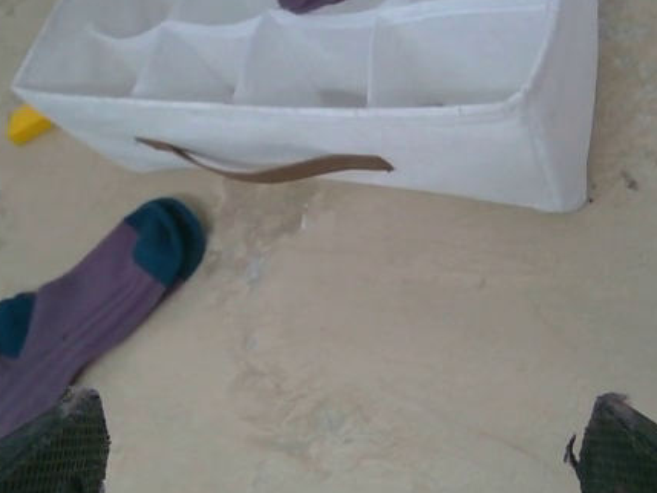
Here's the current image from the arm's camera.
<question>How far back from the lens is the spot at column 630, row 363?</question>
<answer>approx. 26.2 cm</answer>
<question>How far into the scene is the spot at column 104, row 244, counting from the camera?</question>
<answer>approx. 42.6 cm</answer>
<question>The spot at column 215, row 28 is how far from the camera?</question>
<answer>approx. 34.5 cm</answer>
